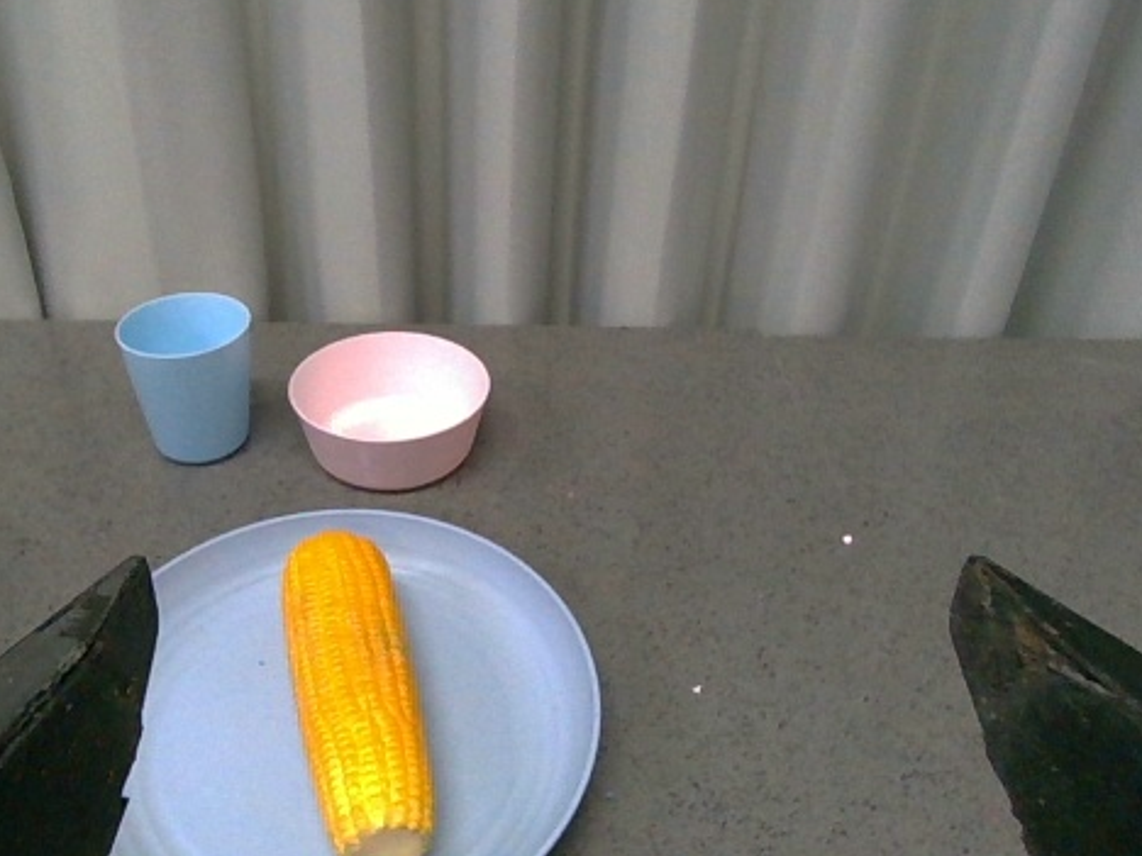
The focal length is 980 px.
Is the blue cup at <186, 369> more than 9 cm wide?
No

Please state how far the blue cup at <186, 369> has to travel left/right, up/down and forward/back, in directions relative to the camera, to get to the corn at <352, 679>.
10.8 cm to the right, then 12.1 cm down, then 15.6 cm back

